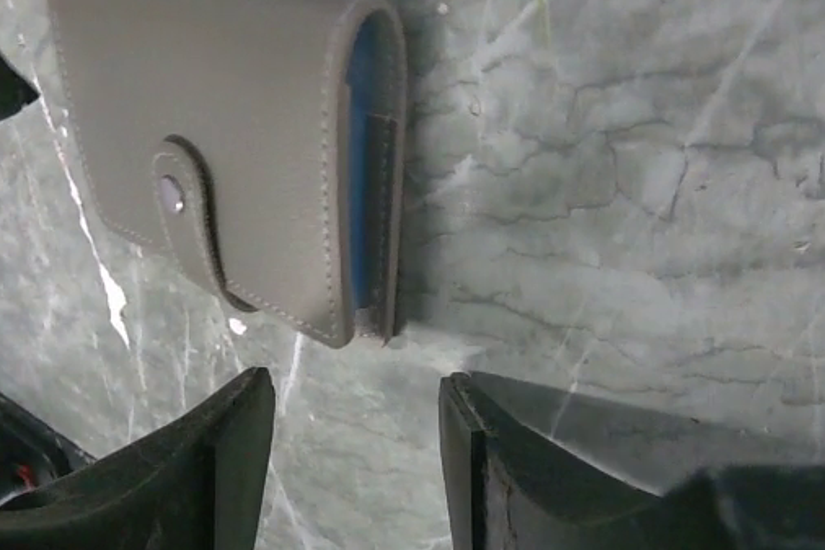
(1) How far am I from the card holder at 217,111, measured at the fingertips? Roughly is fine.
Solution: 7 centimetres
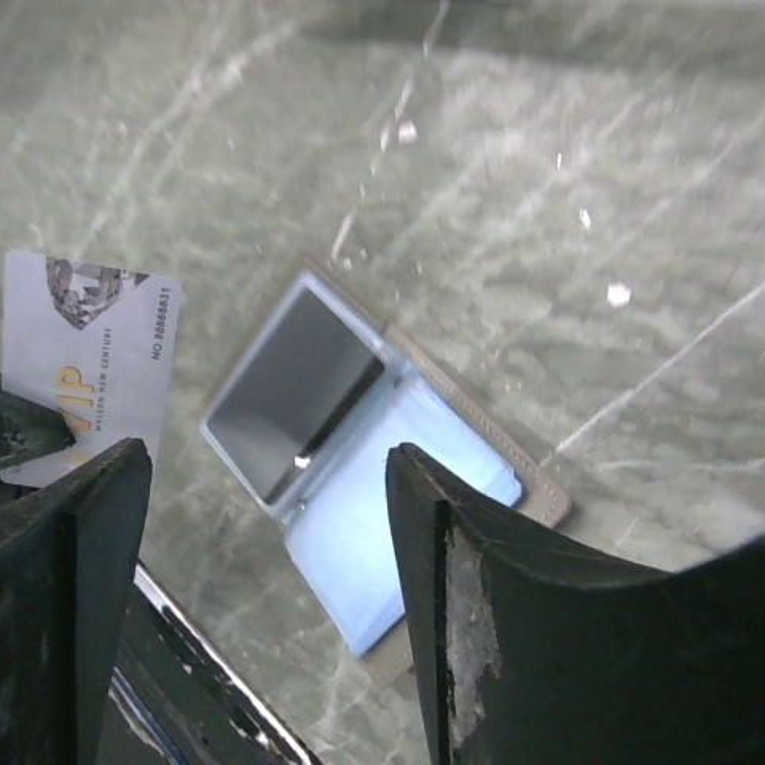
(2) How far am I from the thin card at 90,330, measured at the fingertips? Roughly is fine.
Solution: 9 centimetres
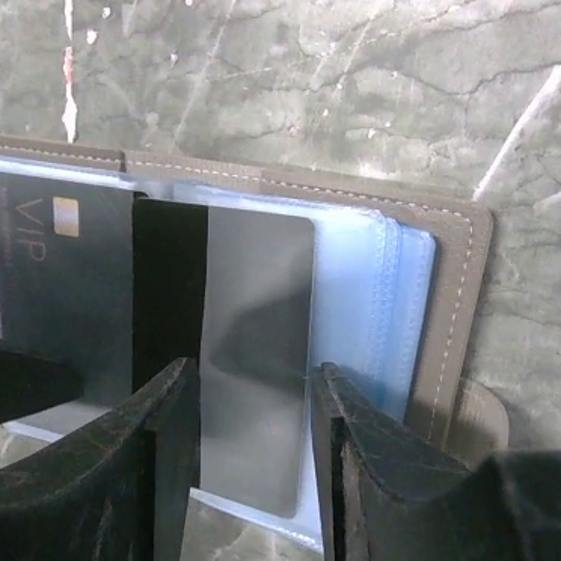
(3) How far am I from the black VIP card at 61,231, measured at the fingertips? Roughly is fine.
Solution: 8 centimetres
